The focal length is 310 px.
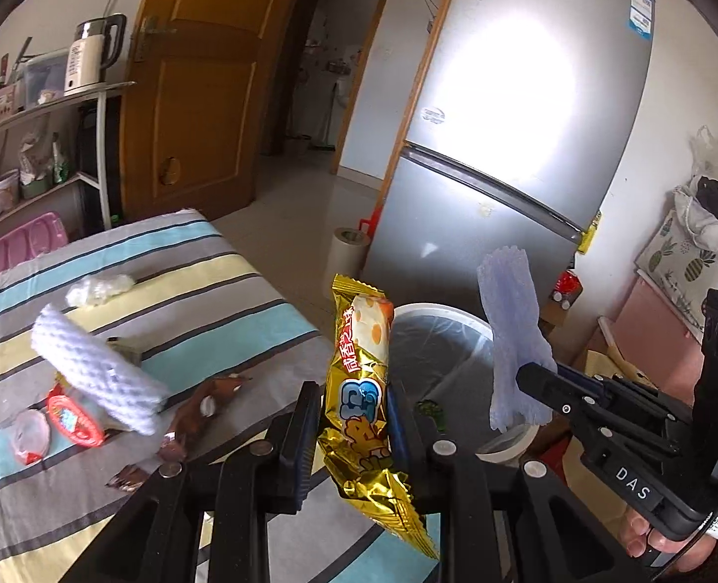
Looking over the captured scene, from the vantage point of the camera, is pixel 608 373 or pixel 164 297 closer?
pixel 164 297

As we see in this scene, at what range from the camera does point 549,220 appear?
0.576 meters

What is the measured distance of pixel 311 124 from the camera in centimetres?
307.6

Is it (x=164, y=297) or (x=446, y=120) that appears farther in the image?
(x=446, y=120)

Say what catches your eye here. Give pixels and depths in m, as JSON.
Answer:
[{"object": "gold snack wrapper", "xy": [363, 371], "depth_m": 0.113}]

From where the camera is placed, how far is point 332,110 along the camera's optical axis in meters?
3.201

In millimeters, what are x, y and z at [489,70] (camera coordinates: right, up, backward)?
(278, 477, -479)

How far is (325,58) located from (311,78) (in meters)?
0.348

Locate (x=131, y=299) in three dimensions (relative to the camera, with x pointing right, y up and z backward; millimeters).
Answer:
(-222, -4, -237)

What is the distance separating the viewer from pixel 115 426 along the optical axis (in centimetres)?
13.6

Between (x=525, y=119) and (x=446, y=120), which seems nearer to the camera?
(x=525, y=119)

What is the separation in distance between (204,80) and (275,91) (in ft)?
5.466

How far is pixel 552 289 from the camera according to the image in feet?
2.061

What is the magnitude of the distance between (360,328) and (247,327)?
0.539 feet

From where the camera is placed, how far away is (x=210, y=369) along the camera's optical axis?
20.9 centimetres

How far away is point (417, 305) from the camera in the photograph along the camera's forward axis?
41.5 cm

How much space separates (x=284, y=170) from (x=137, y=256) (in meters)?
2.250

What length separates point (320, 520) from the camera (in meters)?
0.142
